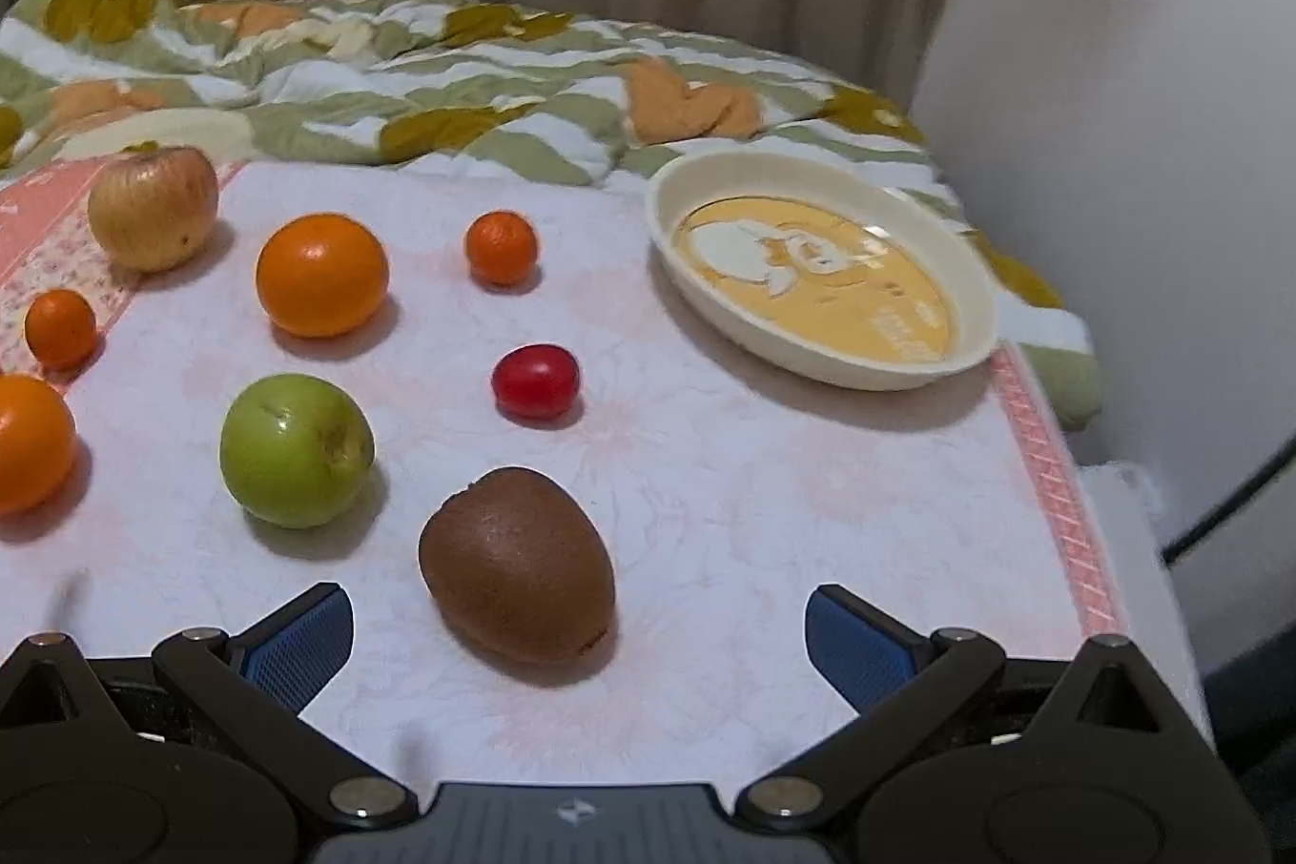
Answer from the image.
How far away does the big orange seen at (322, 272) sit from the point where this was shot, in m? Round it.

0.28m.

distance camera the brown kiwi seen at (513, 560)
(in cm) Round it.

I'd say 20cm.

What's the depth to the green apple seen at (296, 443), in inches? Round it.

Depth: 8in.

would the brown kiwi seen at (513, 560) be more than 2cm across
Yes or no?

yes

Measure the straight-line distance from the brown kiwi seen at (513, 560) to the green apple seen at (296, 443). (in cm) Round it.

8cm or so.

